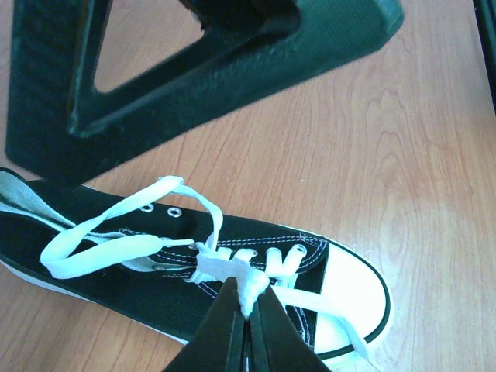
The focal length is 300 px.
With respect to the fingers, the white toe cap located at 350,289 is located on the right.
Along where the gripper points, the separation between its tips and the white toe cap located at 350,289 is 0.069 m.
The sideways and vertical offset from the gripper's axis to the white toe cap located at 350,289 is 0.063 m to the right and 0.062 m down.
